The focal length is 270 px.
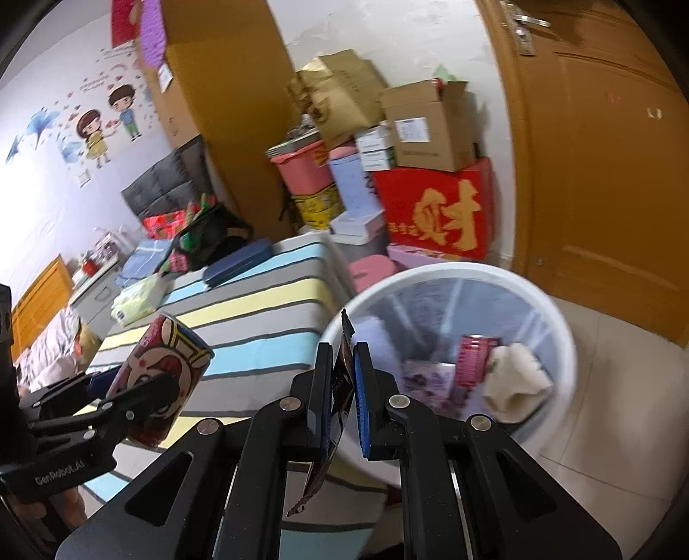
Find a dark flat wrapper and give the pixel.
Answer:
(336, 431)

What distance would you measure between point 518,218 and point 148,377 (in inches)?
37.96

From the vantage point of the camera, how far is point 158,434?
111mm

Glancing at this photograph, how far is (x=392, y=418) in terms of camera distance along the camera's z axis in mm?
74

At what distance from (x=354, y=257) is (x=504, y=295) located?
831 millimetres

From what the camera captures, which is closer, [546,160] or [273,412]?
[273,412]

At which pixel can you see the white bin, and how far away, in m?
(556,328), 0.175 m

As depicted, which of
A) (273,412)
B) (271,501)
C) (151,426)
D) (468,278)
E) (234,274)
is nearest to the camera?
(271,501)

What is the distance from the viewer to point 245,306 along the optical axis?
36.9 cm

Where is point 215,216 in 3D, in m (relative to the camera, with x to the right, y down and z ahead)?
(-0.450, -0.258, 0.877)

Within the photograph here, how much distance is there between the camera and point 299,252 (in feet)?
1.468

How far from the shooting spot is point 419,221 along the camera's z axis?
88.0 centimetres

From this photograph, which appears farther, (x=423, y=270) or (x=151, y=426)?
(x=423, y=270)

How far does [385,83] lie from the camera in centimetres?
74.6

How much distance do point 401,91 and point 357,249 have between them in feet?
2.010

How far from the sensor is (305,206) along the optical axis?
1.132 m

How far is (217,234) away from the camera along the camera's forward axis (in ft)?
3.032

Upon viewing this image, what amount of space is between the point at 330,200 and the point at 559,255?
3.051ft

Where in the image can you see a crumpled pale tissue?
[517, 379]

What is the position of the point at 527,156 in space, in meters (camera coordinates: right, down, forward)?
(0.555, -0.380, 0.559)
